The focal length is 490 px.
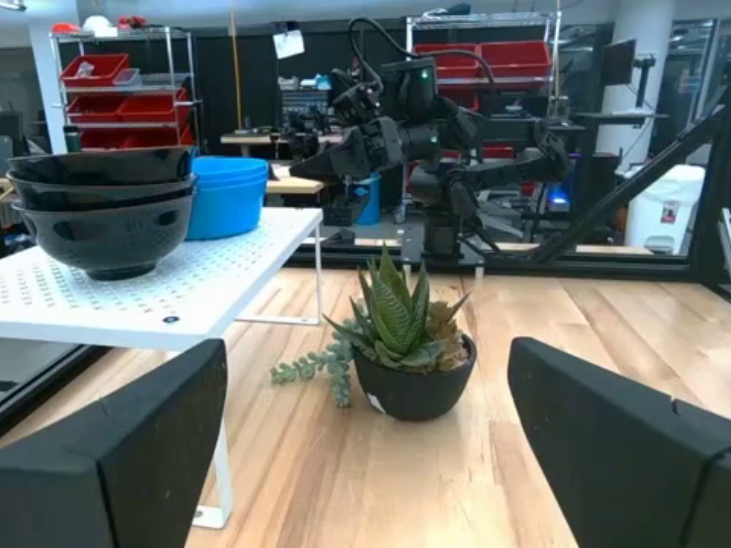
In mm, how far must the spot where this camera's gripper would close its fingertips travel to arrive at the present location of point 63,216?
252

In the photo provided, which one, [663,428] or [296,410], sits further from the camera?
[296,410]

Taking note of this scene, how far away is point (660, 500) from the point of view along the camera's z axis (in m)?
0.07

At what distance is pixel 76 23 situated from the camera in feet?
14.20

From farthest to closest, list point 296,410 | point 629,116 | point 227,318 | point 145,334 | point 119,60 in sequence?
point 119,60 → point 629,116 → point 296,410 → point 227,318 → point 145,334

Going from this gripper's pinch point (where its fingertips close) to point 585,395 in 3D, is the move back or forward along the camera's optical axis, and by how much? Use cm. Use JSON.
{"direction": "back", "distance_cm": 2.7}

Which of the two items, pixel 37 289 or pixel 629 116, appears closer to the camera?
pixel 37 289

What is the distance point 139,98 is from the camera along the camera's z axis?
4.09 m

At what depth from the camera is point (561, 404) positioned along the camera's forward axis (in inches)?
3.54

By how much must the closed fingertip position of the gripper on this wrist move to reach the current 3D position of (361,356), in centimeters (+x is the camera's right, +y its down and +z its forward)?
(-0.6, 4.6, 28.6)

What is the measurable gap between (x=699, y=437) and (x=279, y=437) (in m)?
0.36

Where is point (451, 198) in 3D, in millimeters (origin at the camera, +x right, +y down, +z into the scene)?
(123, -109, 727)

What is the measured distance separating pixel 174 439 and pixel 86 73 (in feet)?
16.36

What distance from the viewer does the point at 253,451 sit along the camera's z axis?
37.6 centimetres

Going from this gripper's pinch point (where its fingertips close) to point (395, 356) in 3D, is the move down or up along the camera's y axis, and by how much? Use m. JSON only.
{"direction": "down", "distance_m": 0.043}

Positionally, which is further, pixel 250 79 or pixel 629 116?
pixel 250 79

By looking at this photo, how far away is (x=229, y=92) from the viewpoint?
4.50m

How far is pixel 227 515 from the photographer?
12.21 inches

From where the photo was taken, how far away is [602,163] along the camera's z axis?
4734mm

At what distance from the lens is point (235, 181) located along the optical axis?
0.43m

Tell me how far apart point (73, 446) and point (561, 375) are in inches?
3.05

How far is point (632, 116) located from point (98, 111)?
14.188ft

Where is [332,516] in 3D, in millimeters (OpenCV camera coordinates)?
(-22, 159, 320)

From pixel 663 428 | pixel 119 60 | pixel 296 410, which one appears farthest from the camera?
pixel 119 60

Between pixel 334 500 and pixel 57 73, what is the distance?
5.37 metres

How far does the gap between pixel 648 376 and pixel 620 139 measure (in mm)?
4917

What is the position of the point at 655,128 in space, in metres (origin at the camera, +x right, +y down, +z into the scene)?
(2.202, -1.109, 3.916)
